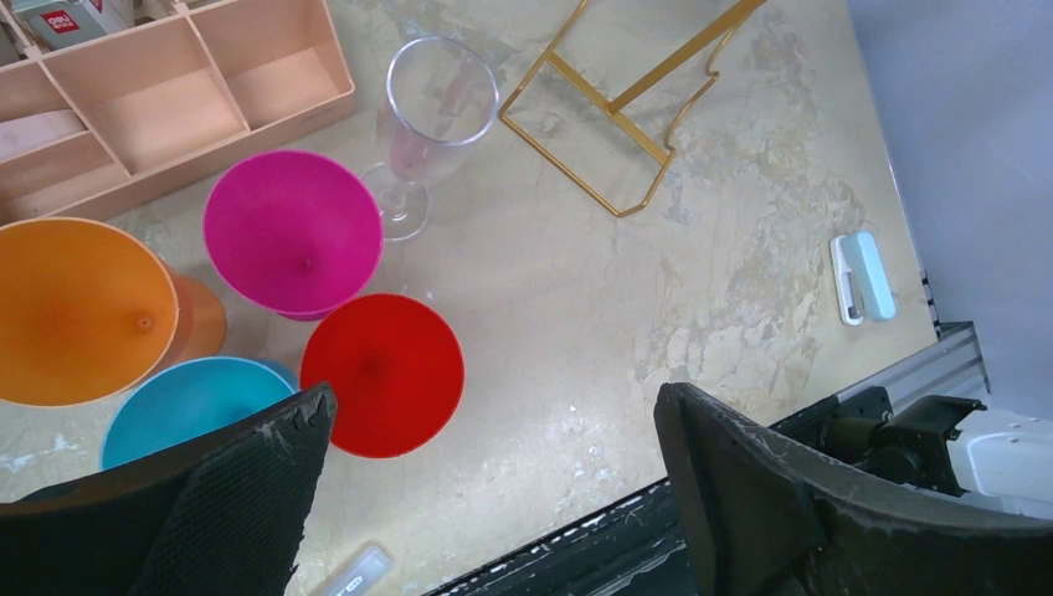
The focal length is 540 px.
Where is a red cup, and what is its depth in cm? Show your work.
Position in the image: (381, 353)
Opposite edges: (347, 303), (423, 444)
Apparent span = √((423 - 347)² + (444 - 303)²) = 160 px
True span ≈ 8.3 cm
Distance from the camera = focal length · true span / apparent span = 540 · 8.3 / 160 = 28.0 cm
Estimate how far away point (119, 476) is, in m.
0.083
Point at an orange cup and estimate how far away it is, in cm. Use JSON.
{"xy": [107, 317], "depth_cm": 31.0}
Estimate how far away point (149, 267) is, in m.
0.282
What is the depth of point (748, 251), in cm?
58.4
